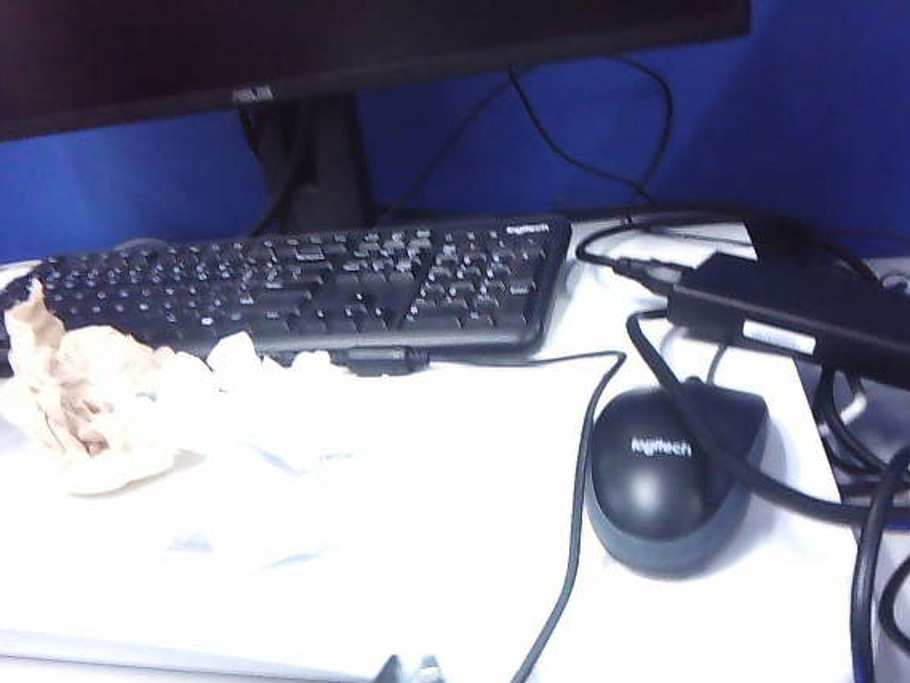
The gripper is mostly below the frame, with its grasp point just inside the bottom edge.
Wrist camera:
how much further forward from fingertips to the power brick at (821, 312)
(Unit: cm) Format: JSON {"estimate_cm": 25.2}
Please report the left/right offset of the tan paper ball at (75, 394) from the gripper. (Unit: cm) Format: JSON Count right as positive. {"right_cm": -18.8}
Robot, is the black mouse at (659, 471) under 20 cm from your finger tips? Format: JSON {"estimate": true}
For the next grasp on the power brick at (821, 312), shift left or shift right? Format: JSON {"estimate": "right"}
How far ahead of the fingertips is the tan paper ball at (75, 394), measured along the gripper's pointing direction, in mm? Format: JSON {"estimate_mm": 229}
